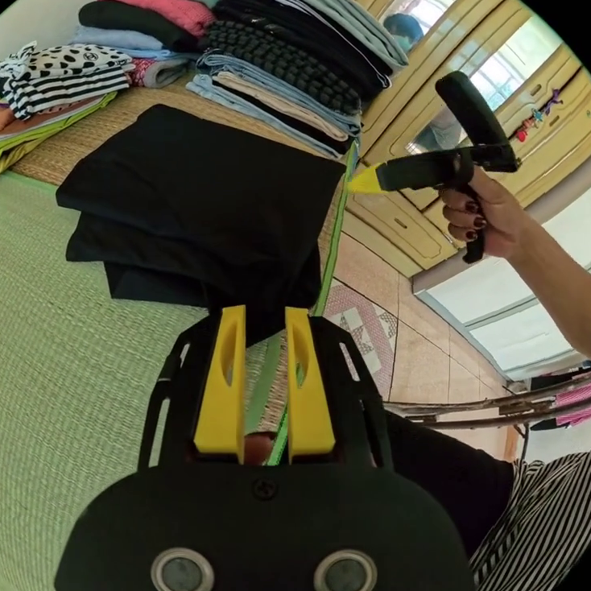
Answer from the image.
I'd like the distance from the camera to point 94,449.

0.115 meters.

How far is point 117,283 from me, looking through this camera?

0.173 meters.

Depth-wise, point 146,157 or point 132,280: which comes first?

Point 132,280.

